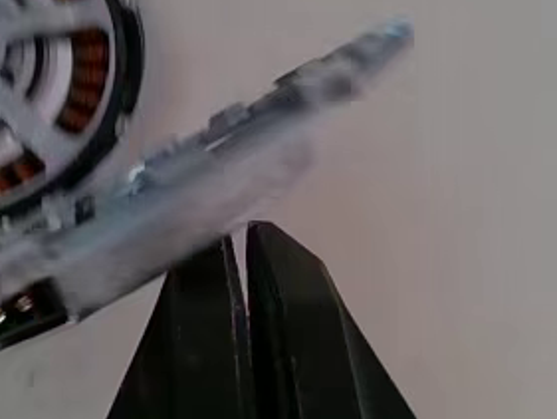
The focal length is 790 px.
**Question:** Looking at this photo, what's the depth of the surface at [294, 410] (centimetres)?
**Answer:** 7.3

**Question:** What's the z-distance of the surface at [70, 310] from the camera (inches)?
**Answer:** 3.4

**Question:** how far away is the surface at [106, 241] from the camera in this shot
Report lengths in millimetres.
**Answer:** 84

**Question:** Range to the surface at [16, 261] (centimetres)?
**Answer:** 8.2

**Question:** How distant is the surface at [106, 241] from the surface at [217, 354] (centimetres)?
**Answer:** 1.9

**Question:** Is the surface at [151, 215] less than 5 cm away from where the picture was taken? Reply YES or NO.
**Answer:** NO

